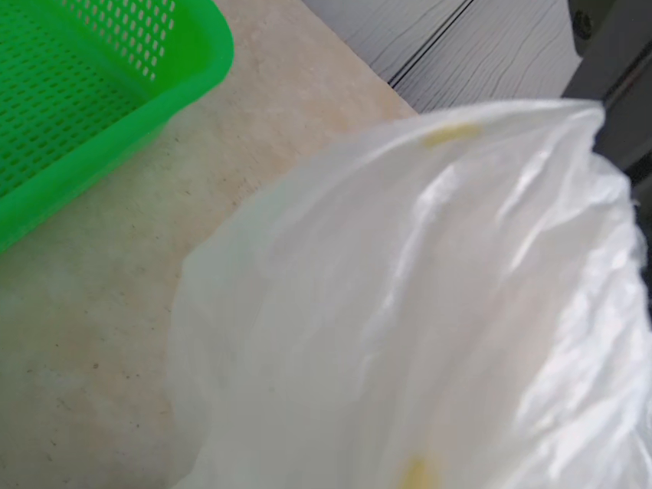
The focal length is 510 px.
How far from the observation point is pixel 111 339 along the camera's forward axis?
354mm

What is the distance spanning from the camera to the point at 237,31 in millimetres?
573

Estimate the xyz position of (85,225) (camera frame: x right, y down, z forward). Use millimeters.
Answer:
(-169, -11, 387)

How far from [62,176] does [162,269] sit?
0.11 meters

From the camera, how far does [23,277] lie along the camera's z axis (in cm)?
35.2

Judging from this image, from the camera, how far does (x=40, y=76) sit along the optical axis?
43.0 cm

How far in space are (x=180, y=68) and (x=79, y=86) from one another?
0.08 metres

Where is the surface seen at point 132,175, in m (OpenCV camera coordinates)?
(-0.149, -0.048, 0.426)

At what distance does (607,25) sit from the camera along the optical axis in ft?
0.34

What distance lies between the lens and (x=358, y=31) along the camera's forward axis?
707mm

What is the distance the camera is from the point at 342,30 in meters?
0.71

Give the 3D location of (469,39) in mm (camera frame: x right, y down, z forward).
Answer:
(189, -245, 664)

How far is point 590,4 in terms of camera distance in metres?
0.12

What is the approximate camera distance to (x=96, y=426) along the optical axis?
1.064 feet
